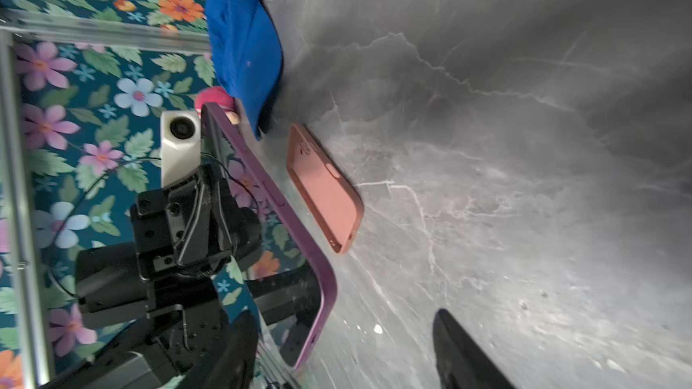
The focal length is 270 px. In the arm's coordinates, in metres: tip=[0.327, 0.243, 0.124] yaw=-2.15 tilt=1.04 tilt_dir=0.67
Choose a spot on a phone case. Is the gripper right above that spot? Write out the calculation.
Phone case: pixel (333, 201)
Going straight down, the gripper lands at: (500, 244)
Gap right in the image ~ -0.172 m
Gap up in the image ~ -0.019 m, after correcting for the viewing angle (in raw pixels, the point is above the landing spot)
Image right, in the arm's axes = (cos(yaw), sin(yaw)) = (cos(-2.15), sin(-2.15)) = (-0.547, -0.837)
Image up, in the arm's axes = (-sin(yaw), cos(yaw)) = (0.837, -0.547)
Move = gap right * image right + gap up * image up = -0.172 * (-0.547, -0.837) + (-0.019) * (0.837, -0.547) = (0.078, 0.154) m
Goal = tip + move = (0.327, 0.243) + (0.078, 0.154) = (0.405, 0.397) m
Distance to move = sqrt(0.078**2 + 0.154**2) = 0.173 m
Lined up (within 0.02 m)? 0.173 >= 0.02, so no
